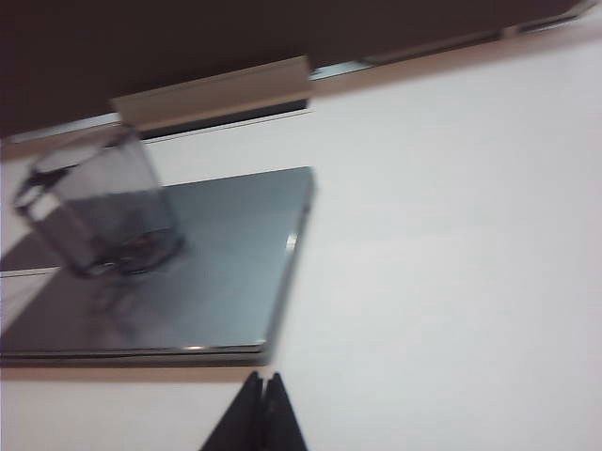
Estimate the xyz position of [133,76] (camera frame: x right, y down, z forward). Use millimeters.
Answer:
(-310, -264, 769)

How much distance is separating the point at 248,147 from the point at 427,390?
42.1 cm

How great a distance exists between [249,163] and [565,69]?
40.8 centimetres

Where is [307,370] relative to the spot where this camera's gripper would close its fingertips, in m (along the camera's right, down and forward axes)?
(0.009, 0.052, 0.165)

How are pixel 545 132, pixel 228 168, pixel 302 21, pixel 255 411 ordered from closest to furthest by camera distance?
1. pixel 255 411
2. pixel 545 132
3. pixel 228 168
4. pixel 302 21

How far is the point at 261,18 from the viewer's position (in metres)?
0.678

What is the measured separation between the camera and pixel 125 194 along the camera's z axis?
1.102 ft

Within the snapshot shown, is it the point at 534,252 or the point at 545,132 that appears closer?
the point at 534,252

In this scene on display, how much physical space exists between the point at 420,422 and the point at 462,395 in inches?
1.05

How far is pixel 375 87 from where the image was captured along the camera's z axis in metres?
0.643

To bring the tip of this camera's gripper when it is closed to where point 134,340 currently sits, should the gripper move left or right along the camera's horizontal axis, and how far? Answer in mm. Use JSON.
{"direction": "left", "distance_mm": 108}

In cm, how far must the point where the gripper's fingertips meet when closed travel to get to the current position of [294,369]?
17.6

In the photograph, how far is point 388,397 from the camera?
0.233m

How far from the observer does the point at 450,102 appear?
531 millimetres

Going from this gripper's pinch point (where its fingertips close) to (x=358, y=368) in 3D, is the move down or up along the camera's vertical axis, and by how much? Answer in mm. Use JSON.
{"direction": "down", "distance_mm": 48}

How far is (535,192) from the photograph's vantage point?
34.8 centimetres

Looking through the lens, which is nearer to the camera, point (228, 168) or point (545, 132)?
point (545, 132)

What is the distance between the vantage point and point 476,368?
23.4 cm

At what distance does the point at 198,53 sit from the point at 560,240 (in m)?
0.635

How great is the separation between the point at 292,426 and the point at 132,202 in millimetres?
303

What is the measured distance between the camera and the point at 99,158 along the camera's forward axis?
1.003ft

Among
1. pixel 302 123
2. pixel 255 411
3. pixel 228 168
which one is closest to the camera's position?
pixel 255 411

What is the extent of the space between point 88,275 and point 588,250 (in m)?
0.386

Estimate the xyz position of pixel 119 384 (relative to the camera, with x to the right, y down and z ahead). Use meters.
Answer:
(-0.126, 0.109, 0.290)

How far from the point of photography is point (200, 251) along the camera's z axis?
361 millimetres

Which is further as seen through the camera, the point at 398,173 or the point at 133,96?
the point at 133,96

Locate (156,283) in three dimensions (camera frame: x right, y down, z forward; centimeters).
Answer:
(-11.9, 4.7, 34.0)
